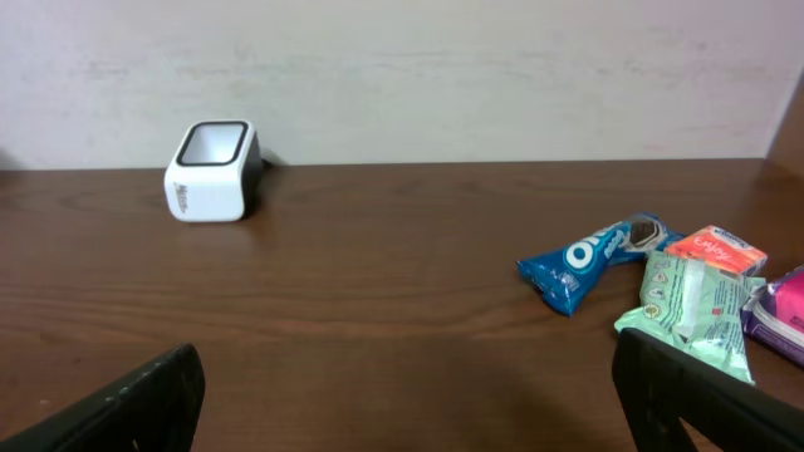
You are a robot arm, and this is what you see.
**Question:** By how much, and which way, is the blue Oreo pack at (562,271) off to the side of the gripper?
**Answer:** Roughly 13.6 cm right for the blue Oreo pack at (562,271).

**Question:** The orange packet or the pale green pack at (694,295): which one is nearer the fingertips?
**Answer:** The nearer one: the pale green pack.

**Question:** which way to nudge the arm for the small white box-shaped scanner, left or right
**Answer:** Left, as far as I can tell.

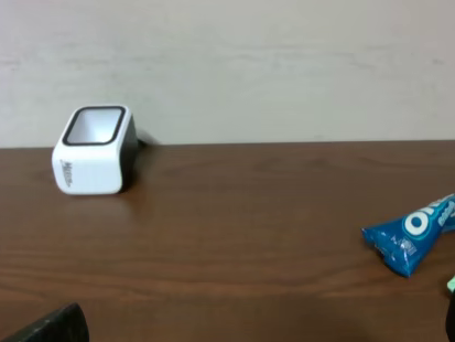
**Question:** By how much, and which way, is the small white box-shaped scanner off to the side of the gripper?
**Answer:** Roughly 20.8 cm left for the small white box-shaped scanner.

**Question:** which way to nudge the arm for the blue Oreo pack, left or right
**Answer:** Right, as far as I can tell.

